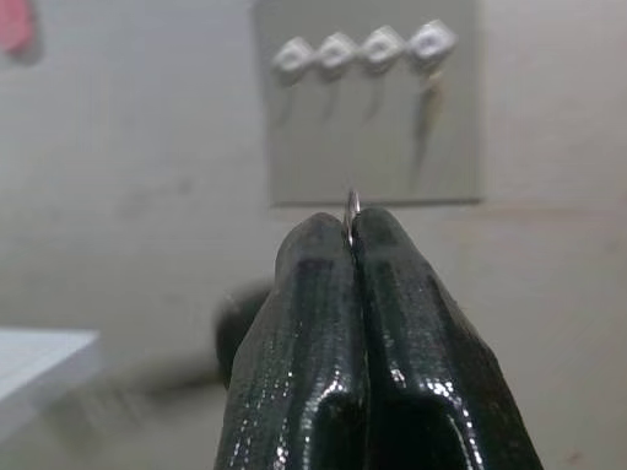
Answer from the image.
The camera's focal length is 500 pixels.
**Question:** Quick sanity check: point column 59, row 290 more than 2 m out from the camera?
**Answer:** no

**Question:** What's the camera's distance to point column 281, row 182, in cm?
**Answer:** The depth is 72.5 cm.

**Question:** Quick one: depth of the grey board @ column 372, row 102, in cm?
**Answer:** Roughly 65.1 cm from the viewpoint.

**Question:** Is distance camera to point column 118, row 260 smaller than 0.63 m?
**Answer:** no

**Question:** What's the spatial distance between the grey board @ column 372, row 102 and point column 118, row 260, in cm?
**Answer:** It comes to 50.5 cm.

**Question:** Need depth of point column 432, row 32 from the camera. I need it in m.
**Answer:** The camera is 0.610 m from point column 432, row 32.

